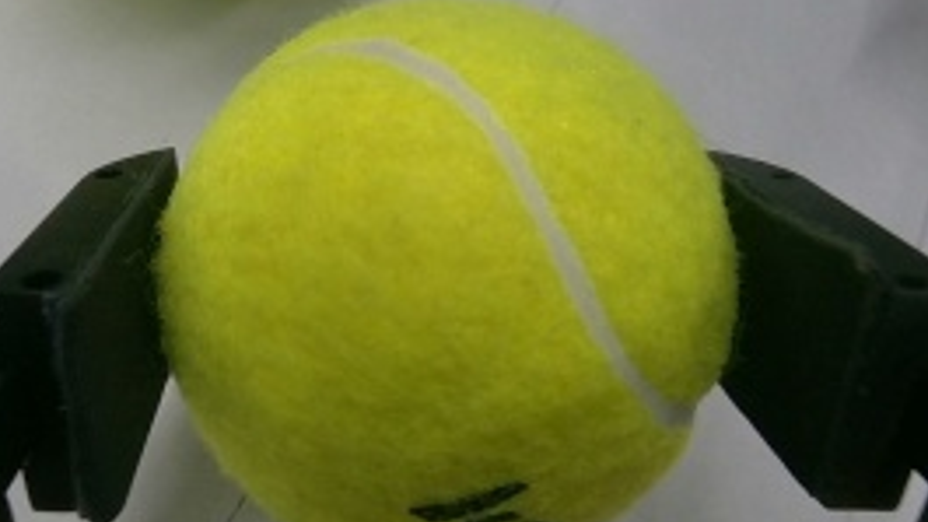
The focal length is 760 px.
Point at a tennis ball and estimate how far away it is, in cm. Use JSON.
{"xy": [442, 264], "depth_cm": 7.1}
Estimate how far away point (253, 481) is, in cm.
8.5
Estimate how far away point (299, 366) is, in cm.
7.5
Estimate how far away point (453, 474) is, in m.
0.07
